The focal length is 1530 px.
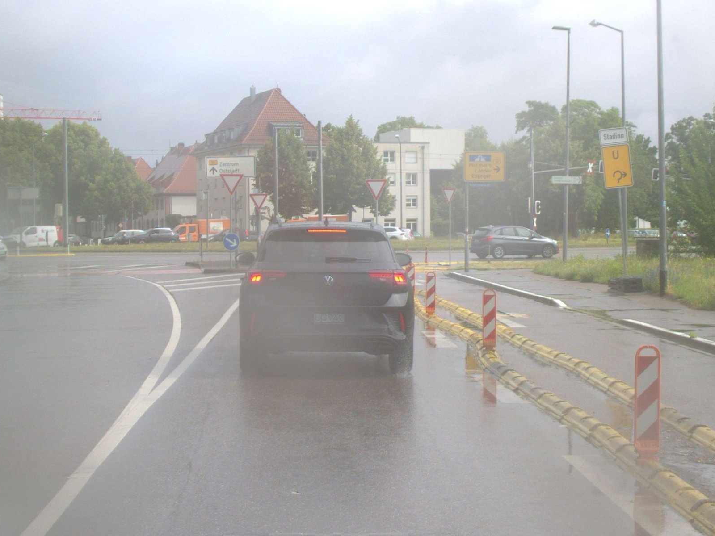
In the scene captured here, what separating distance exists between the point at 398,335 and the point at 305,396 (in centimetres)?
108

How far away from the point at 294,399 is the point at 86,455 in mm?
4525

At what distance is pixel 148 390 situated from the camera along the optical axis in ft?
47.6

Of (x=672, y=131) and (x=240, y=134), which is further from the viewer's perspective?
(x=240, y=134)

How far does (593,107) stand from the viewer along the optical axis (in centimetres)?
3271

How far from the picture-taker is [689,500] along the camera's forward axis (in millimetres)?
8318

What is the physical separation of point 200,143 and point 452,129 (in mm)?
9192

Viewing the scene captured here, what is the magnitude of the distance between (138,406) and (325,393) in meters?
2.09

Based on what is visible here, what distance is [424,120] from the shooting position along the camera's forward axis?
56883mm

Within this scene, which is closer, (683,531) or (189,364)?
(683,531)

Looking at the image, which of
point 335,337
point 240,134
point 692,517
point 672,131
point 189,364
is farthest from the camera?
point 240,134

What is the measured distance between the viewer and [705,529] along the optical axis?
7.84 metres

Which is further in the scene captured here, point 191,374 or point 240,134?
point 240,134

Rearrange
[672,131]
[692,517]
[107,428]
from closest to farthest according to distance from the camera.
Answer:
[692,517]
[107,428]
[672,131]

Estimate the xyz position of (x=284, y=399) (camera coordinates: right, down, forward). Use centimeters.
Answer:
(-70, 125, 1465)

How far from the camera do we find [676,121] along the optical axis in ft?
101

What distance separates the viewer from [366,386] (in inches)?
578

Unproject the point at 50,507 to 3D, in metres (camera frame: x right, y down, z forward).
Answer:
(-1.69, 1.31, 8.39)

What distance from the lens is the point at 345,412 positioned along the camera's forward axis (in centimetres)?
1465

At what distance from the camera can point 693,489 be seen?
8.97 m

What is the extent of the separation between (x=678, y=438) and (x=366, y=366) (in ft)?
18.7

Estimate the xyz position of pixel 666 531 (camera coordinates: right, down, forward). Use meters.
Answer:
(1.91, 1.62, 9.52)

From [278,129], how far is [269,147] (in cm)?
73
